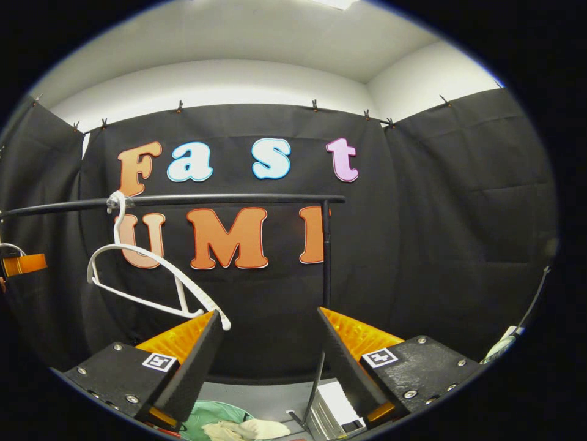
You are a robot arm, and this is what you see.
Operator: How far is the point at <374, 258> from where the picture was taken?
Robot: 1090 mm
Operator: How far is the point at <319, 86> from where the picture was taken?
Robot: 1287 mm
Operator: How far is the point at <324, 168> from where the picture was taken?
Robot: 1038 mm
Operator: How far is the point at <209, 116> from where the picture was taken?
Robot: 905 mm
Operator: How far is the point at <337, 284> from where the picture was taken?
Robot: 1030 mm
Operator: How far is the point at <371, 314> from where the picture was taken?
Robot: 1081 mm
